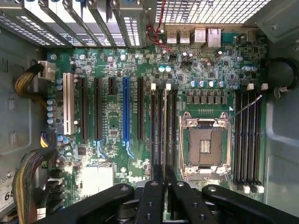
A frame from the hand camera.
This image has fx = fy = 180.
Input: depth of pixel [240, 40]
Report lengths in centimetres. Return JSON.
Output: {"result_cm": 26.3}
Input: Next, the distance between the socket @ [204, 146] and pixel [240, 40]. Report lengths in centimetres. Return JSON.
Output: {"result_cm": 16.3}
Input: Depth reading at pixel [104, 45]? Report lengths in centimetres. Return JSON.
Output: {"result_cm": 25.9}
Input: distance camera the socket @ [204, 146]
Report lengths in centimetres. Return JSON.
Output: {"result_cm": 27.2}
